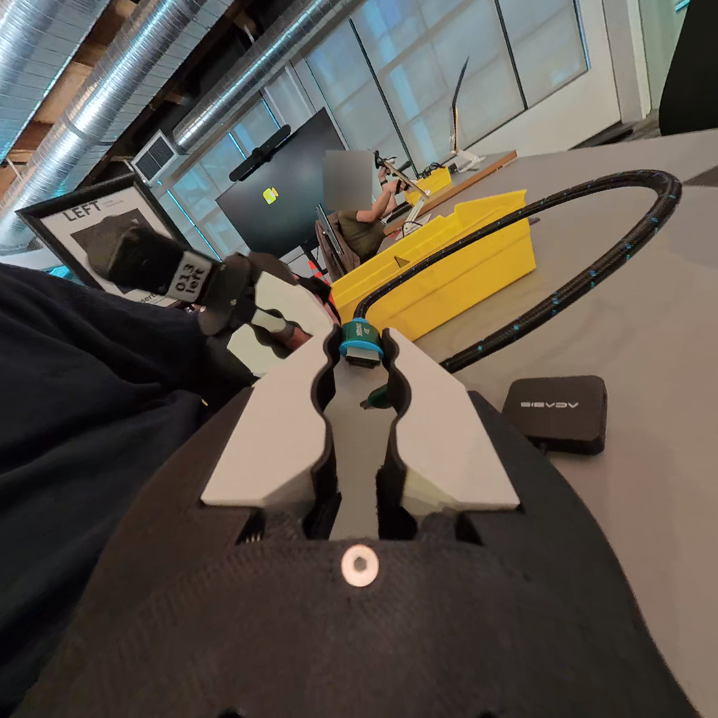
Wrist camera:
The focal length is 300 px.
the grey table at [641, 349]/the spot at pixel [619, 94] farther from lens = the spot at pixel [619, 94]
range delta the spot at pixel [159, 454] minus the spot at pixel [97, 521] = 0.06 m
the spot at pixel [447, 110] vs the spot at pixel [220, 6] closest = the spot at pixel [220, 6]
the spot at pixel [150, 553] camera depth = 0.05 m
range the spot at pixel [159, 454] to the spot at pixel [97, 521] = 0.07 m
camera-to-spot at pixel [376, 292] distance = 0.21 m
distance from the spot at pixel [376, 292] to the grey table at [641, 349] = 0.20 m
